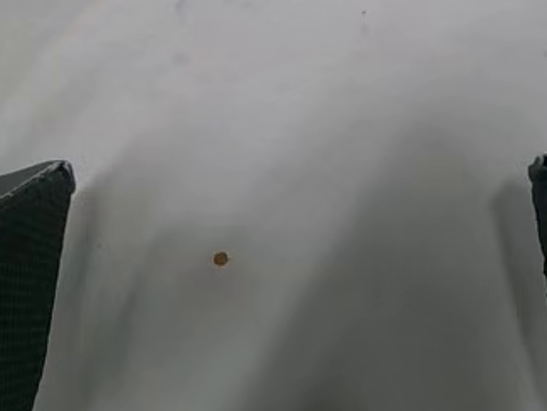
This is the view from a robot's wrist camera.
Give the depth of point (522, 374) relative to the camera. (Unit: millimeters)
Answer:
The depth is 99 mm.
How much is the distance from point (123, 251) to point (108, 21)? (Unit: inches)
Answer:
2.1 in or so.
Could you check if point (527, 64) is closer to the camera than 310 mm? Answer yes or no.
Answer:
Yes.
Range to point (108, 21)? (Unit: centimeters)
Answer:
The camera is 13.2 cm from point (108, 21).
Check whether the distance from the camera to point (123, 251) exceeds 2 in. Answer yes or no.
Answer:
Yes.
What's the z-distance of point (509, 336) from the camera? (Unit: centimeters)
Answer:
Estimated at 10.1 cm.
